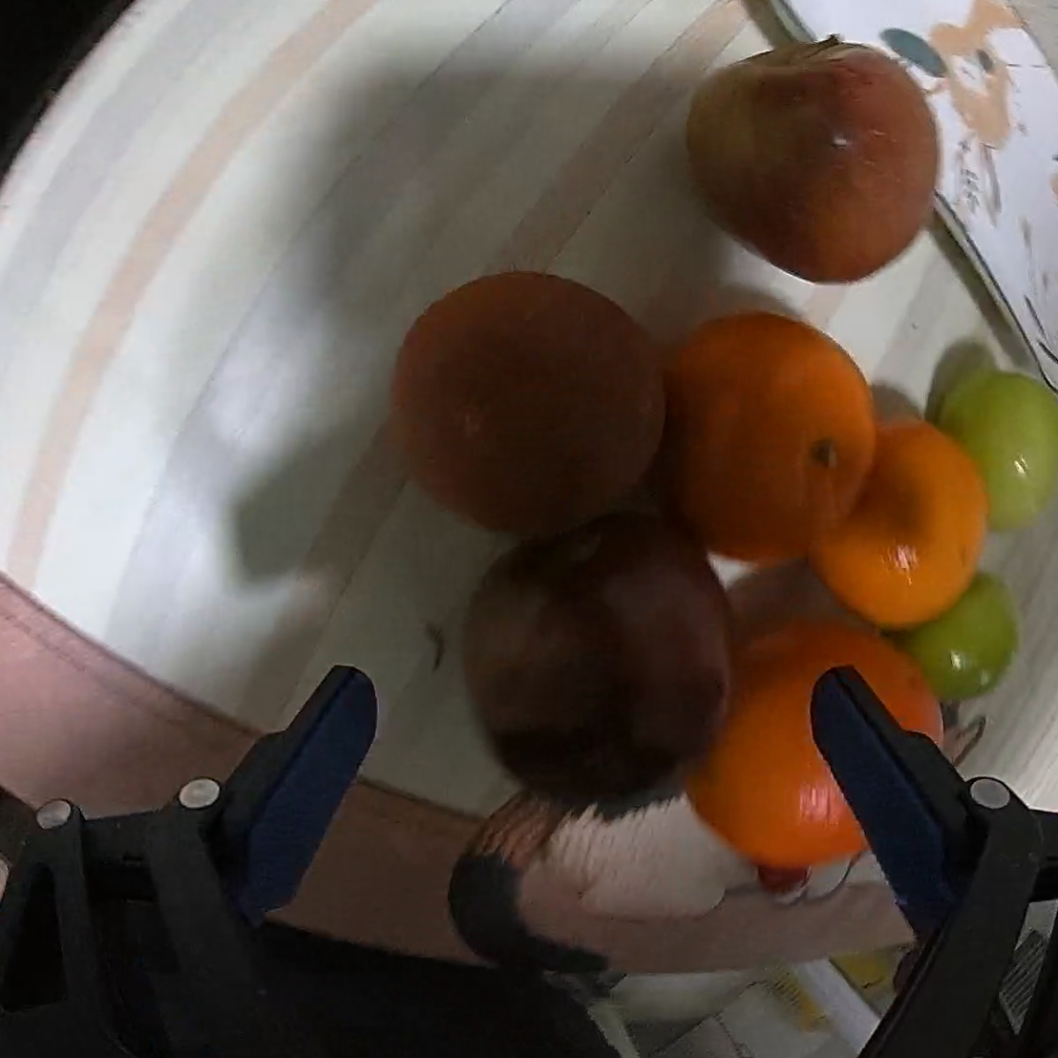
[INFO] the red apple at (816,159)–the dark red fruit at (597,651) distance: 11 cm
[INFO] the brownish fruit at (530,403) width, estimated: 5 cm
